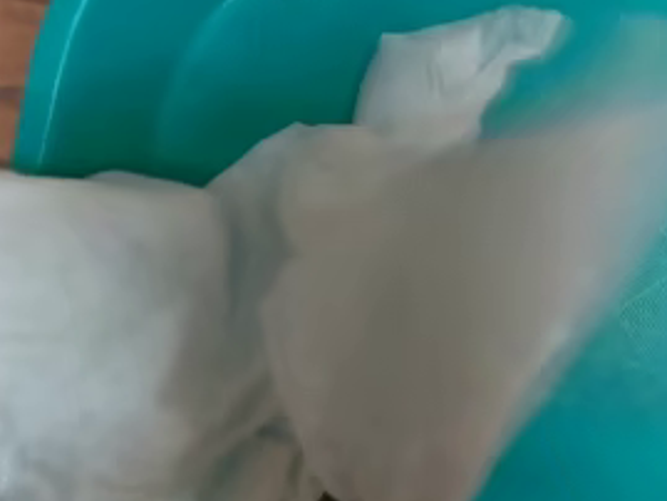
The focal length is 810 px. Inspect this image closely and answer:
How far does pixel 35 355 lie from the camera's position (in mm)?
118

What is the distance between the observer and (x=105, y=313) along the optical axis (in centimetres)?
11.8

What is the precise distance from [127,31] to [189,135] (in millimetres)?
18

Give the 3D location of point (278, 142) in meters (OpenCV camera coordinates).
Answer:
(-0.008, -0.016, 0.123)

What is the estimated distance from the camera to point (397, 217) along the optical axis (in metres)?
0.119

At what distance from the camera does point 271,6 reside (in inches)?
5.07

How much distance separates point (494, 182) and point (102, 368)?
0.063m

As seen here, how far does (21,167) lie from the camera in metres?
0.120

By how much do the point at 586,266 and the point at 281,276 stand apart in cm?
4.6

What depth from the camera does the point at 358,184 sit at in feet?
0.392

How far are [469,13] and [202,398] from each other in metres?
0.071

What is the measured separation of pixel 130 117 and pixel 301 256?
3.5 centimetres

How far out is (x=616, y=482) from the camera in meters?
0.123

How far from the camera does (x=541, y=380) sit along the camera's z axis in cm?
12.3

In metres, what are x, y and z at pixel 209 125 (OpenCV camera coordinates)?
(-0.020, -0.020, 0.130)

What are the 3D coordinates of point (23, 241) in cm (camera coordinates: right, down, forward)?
(-4.4, -0.1, 11.8)

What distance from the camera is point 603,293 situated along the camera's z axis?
122mm
